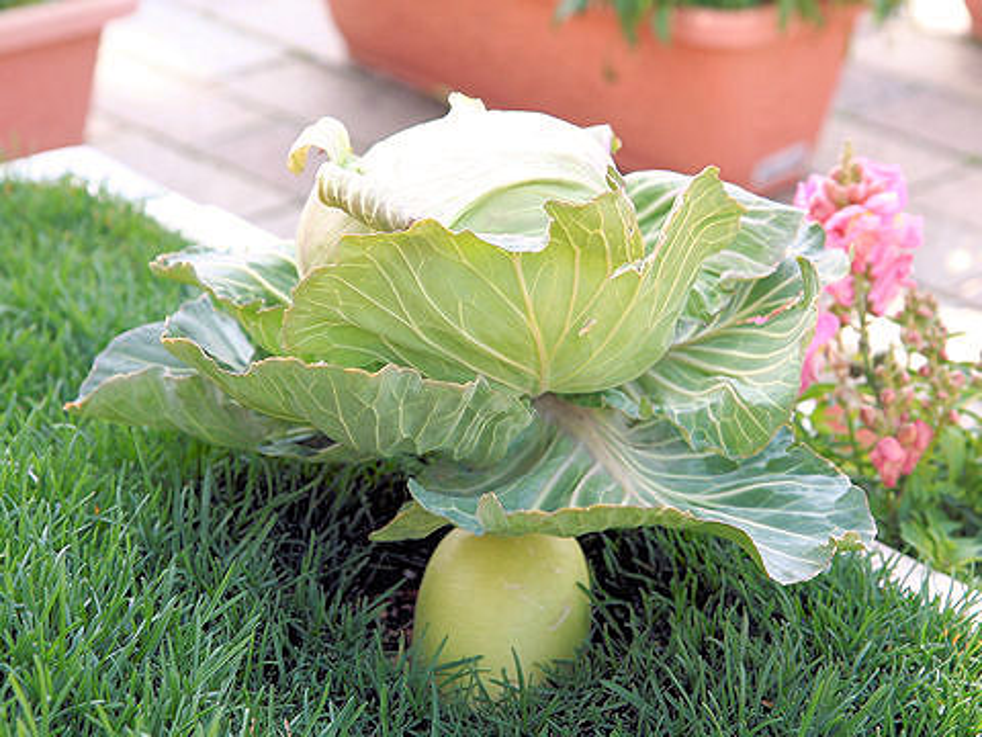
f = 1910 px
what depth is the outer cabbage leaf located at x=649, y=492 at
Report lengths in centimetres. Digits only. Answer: 98.8
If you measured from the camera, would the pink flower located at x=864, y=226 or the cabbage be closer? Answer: cabbage
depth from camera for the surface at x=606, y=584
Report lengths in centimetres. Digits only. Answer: 109.3
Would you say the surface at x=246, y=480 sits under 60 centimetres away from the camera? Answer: no
